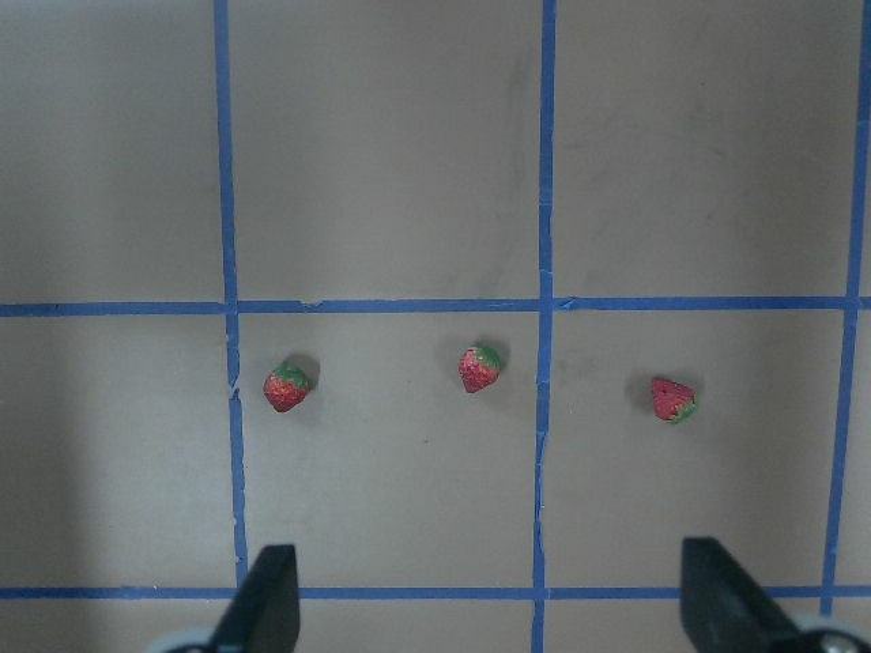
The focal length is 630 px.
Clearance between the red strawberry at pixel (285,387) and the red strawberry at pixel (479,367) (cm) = 11.2
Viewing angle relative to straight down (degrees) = 7
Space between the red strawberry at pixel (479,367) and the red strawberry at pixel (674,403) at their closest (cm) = 11.7
